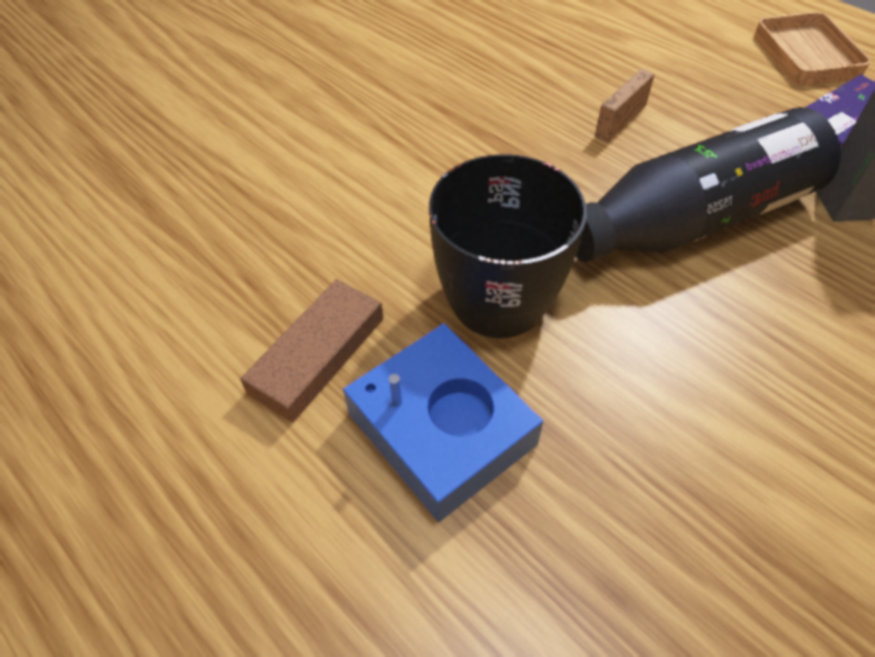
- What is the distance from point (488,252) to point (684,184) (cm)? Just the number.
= 10.9
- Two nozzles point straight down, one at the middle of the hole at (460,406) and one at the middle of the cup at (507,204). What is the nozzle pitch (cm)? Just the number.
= 8.3
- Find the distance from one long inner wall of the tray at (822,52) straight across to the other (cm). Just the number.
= 5.2
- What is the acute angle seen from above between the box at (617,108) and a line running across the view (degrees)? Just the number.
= 50
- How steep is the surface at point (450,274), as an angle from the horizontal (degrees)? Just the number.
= 85
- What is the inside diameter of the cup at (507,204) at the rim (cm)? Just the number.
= 7.1
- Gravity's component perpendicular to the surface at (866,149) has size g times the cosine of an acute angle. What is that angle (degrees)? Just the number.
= 90
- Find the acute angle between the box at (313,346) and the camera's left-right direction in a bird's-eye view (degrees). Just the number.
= 57
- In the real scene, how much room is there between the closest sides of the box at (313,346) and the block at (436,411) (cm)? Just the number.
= 1.9
